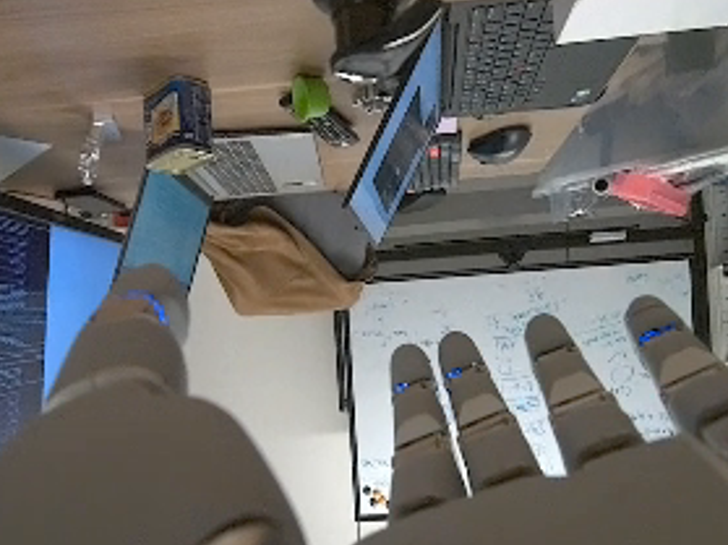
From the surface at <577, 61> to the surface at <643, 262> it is 1.38 m.
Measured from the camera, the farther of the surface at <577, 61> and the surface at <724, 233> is the surface at <724, 233>.
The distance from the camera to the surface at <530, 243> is 1.95 m.
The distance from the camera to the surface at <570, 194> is 1.63 m.
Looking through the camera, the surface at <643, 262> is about 1.91 m away.
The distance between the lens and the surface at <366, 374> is 2.02 m.
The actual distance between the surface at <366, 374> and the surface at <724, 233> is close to 1.29 m.
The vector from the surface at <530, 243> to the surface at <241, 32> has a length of 1.52 m.
